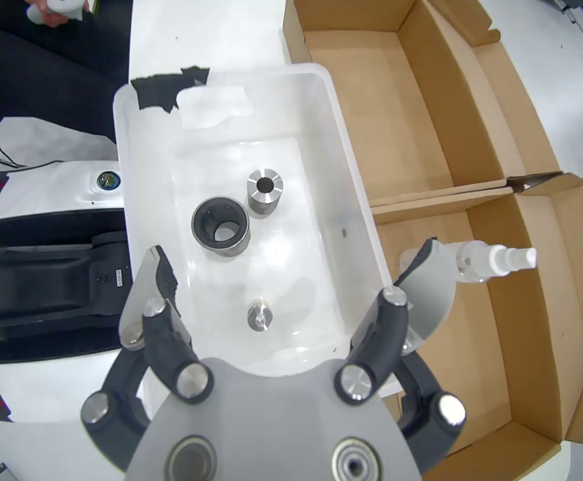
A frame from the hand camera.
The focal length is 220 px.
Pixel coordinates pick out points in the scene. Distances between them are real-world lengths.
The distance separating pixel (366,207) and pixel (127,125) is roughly 215 millimeters.
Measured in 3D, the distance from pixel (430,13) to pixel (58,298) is 914 millimeters.
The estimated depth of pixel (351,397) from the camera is 53 millimeters.
